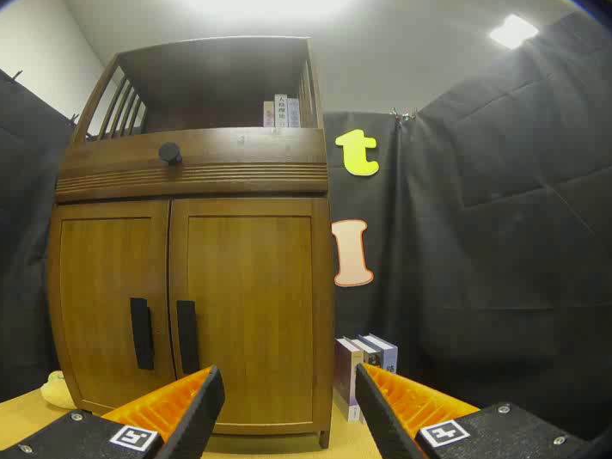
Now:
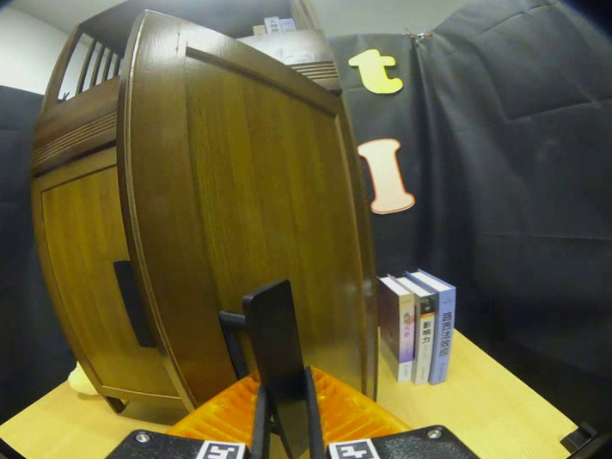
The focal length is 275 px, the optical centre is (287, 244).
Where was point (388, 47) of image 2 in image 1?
[374, 128]
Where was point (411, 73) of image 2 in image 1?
[388, 156]
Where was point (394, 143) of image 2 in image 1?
[361, 224]
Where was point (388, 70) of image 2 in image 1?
[369, 152]
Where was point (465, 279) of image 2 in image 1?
[410, 344]
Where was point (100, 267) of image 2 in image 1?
[110, 298]
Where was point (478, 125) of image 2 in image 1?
[438, 212]
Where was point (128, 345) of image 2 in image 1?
[122, 367]
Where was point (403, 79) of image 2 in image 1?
[380, 162]
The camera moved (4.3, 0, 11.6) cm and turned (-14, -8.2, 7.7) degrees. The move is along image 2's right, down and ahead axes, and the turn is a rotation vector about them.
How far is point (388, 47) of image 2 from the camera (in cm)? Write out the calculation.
Same point in image 1: (374, 128)
Lens distortion: too large to triangulate
Depth ≈ 88.3 cm
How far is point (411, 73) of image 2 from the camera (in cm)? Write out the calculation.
Same point in image 1: (388, 156)
Lens distortion: too large to triangulate
Depth ≈ 87.6 cm
